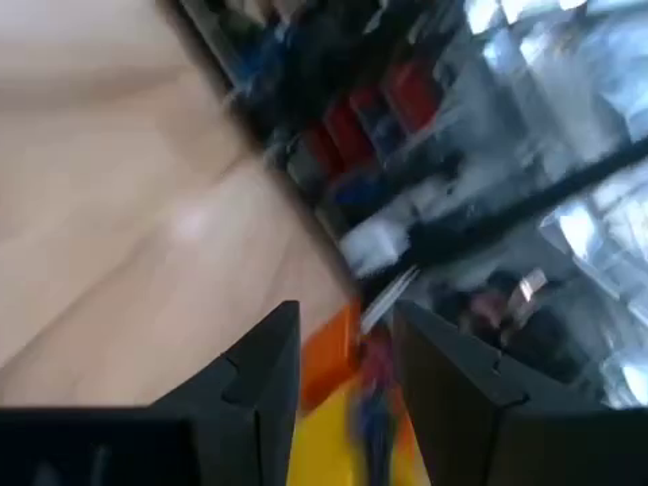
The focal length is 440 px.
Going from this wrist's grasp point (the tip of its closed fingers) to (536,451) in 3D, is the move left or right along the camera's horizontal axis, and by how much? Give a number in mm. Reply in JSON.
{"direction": "right", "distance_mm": 19}

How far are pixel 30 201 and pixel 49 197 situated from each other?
0.013 metres

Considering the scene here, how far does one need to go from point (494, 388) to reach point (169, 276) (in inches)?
10.91

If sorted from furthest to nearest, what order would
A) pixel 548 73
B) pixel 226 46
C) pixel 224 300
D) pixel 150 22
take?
1. pixel 548 73
2. pixel 226 46
3. pixel 150 22
4. pixel 224 300

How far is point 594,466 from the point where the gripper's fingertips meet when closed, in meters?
0.070

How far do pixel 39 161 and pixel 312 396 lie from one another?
27.4 centimetres

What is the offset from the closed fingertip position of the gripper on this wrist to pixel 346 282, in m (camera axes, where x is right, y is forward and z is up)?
(0.025, 0.531, -0.038)

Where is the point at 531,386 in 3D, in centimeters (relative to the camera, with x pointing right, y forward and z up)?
(3.1, 6.5, -2.1)

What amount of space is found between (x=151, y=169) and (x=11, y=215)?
0.465 ft

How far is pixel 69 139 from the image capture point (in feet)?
0.938

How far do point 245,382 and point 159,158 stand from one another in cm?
34.8

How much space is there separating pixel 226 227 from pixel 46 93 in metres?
0.179

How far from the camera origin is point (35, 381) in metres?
0.190

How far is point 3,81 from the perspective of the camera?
261 millimetres

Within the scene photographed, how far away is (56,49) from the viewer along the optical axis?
12.69 inches

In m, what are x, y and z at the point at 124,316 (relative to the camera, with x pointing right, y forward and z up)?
(-0.118, 0.253, -0.043)

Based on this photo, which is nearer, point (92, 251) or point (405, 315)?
point (405, 315)

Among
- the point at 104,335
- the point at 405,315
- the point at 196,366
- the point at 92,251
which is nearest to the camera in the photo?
the point at 405,315

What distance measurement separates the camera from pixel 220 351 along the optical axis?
1.026ft

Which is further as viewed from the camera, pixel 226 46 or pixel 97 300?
pixel 226 46

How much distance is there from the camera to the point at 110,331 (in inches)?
9.36

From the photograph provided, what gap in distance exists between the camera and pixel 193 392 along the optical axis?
0.061 metres

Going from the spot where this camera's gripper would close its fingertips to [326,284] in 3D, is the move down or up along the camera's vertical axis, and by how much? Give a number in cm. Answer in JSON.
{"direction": "down", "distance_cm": 3.3}

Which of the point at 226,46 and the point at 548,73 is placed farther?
the point at 548,73

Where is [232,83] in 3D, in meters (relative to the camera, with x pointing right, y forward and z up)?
(-0.136, 0.646, 0.238)

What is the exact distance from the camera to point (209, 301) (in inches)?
13.07

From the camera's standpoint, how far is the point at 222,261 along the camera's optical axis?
375 millimetres
